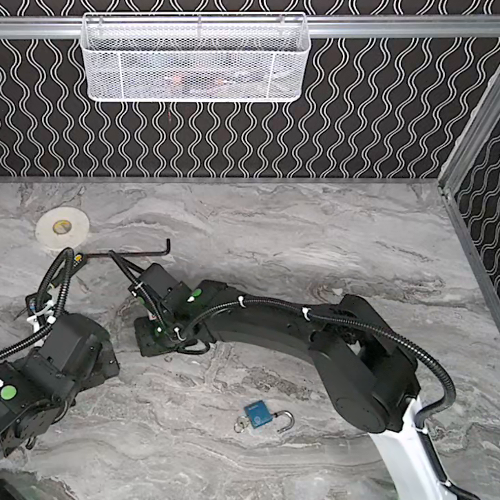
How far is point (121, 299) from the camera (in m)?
1.019
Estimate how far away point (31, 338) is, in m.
0.592
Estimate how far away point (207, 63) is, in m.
0.620
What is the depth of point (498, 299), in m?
1.076
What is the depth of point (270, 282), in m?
1.053
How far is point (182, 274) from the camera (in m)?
1.061
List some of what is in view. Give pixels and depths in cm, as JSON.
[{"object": "blue padlock", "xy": [258, 414], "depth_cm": 87.4}, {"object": "white wire mesh basket", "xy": [191, 58], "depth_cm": 61.5}]
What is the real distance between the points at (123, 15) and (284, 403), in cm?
76.5
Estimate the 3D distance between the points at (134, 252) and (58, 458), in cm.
42.9
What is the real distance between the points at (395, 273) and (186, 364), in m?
0.479
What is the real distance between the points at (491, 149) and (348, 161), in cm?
29.5
